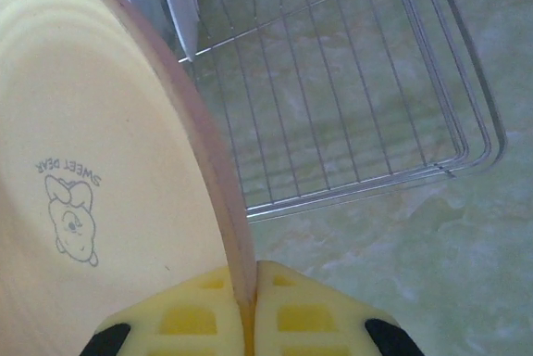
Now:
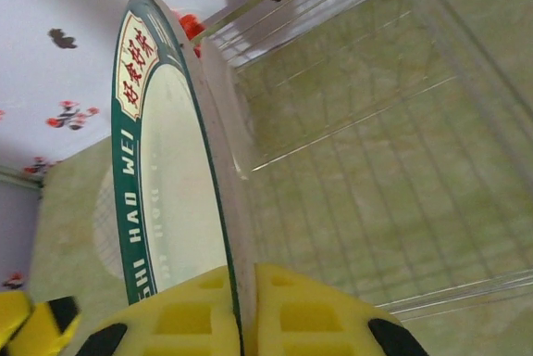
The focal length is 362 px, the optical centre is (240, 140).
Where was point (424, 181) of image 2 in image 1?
[346, 81]
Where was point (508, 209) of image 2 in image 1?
[419, 111]
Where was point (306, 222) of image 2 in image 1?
[228, 119]
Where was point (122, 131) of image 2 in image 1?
moved
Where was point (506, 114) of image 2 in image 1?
[434, 15]
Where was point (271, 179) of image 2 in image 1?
[194, 74]
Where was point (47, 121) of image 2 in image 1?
out of view
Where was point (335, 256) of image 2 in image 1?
[253, 153]
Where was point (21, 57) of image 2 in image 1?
out of view
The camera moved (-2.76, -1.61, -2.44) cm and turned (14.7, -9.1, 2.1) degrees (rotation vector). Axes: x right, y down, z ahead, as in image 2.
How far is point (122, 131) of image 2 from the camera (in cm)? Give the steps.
In image 1: it moved, so can't triangulate
Depth by eye ≈ 20.6 cm
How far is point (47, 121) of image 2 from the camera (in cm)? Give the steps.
In image 1: out of view, so can't triangulate
Depth by eye ≈ 70.1 cm
